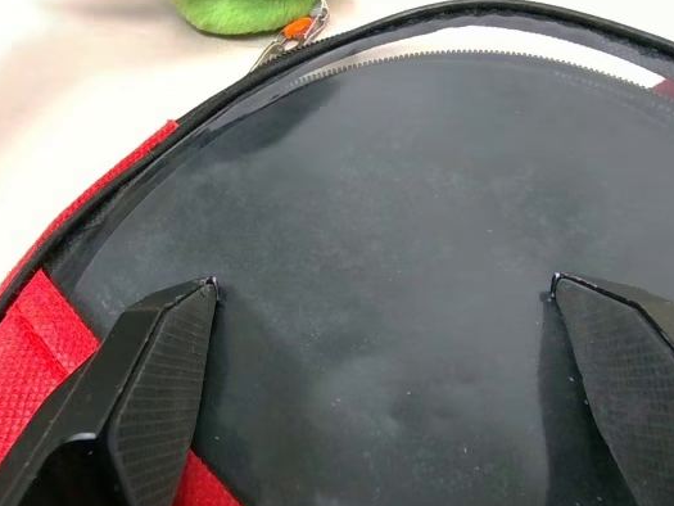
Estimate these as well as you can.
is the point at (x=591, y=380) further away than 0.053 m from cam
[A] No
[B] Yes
B
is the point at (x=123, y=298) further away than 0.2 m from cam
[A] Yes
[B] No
B
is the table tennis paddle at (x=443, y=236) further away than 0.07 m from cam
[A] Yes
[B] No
A
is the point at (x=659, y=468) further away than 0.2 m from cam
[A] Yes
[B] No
B
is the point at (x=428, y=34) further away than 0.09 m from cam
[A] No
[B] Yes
B
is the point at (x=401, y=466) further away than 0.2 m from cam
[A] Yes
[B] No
B
